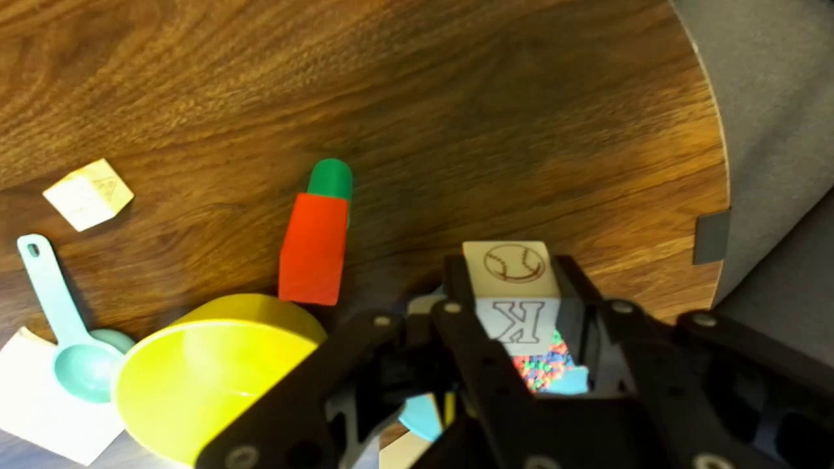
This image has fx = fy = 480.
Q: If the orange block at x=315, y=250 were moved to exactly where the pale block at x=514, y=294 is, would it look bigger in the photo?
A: yes
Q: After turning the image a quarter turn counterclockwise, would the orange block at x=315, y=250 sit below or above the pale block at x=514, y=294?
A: below
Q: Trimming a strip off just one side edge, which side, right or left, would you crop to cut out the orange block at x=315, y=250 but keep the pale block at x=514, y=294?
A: left
